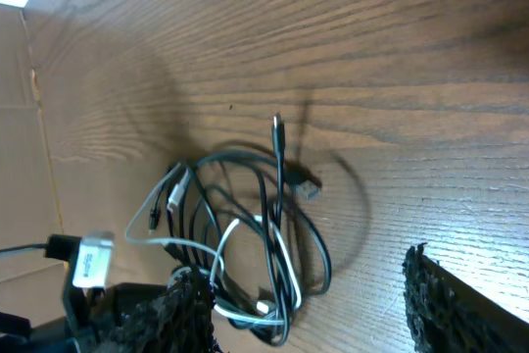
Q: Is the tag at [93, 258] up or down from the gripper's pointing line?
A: down
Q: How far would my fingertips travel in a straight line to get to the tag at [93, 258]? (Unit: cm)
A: 24.6
